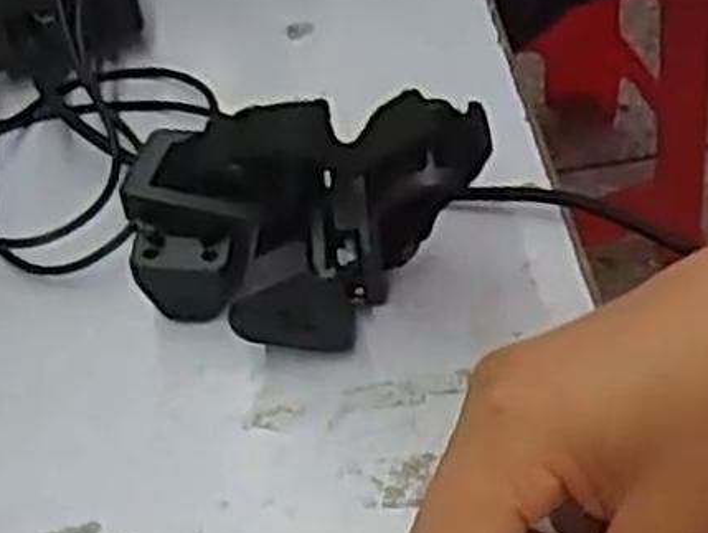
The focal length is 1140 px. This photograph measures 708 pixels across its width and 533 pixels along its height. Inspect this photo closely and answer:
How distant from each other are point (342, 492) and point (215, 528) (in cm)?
4.0

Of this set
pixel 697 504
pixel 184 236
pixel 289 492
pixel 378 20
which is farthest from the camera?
pixel 378 20

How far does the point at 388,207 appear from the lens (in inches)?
13.92

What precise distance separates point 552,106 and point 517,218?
1213 millimetres

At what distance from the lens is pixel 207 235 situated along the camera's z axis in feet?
1.264

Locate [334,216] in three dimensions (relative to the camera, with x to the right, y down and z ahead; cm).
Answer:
(-0.6, -1.6, 37.2)

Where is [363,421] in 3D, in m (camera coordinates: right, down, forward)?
(0.003, 0.050, 0.365)

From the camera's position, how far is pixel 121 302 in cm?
41.0

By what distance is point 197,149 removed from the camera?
1.260 ft

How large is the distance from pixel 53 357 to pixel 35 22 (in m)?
0.149

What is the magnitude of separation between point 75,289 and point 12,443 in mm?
63

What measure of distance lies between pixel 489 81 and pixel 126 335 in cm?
18.9

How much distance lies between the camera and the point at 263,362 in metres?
0.382

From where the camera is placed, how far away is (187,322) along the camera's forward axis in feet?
1.308

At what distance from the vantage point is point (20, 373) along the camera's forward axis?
0.396m

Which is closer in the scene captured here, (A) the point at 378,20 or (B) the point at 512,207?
(B) the point at 512,207

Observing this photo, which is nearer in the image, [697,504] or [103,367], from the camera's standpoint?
[697,504]

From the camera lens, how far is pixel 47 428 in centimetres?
38.0

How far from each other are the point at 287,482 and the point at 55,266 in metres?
0.124

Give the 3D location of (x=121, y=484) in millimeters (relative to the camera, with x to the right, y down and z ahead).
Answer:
(-74, 69, 360)

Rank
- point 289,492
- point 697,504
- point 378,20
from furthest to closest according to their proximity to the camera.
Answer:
point 378,20, point 289,492, point 697,504

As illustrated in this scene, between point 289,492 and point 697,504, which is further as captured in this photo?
point 289,492

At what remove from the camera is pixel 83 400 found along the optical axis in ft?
1.264
